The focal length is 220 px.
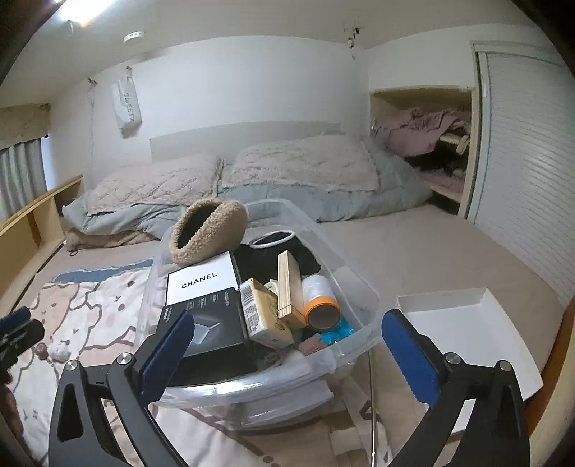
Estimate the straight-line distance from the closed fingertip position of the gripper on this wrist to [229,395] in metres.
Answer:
0.090

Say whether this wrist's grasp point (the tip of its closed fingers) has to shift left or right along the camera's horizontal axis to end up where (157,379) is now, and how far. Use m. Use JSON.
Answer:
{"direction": "left", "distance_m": 0.051}

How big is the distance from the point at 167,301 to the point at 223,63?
1.279 meters

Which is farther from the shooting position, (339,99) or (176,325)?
(339,99)

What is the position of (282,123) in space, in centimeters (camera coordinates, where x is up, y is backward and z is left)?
(71.9, -114.7, 3.9)

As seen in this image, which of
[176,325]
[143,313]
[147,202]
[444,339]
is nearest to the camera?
[176,325]

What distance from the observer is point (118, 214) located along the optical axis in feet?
2.343

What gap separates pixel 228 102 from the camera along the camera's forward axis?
1.018 metres

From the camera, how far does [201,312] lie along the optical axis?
219mm

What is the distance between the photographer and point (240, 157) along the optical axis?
950 mm

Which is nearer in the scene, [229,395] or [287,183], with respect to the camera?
[229,395]

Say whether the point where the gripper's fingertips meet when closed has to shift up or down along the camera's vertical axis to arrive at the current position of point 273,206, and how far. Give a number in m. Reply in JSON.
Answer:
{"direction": "up", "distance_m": 0.124}

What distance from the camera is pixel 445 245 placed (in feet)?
2.086

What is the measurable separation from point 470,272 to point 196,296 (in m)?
0.701

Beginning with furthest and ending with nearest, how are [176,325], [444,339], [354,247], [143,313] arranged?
[354,247] > [444,339] > [143,313] > [176,325]

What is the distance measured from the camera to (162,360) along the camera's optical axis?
0.228 ft

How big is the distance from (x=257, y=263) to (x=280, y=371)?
197 mm

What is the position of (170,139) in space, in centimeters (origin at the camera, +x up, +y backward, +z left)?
(61.4, -101.8, 67.2)

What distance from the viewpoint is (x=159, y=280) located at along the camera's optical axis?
0.286m

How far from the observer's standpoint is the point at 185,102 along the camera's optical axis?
94.4 centimetres

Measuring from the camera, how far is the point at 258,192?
85.3cm

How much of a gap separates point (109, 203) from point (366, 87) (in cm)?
162.1

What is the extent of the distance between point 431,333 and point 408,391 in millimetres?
153

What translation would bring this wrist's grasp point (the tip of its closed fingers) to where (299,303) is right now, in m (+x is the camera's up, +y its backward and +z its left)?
(-0.031, -0.133, -0.011)

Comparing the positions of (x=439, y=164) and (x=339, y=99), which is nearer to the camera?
(x=439, y=164)

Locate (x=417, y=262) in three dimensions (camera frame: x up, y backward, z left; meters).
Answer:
(-0.045, -0.583, -0.380)

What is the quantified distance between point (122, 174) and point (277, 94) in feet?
3.107
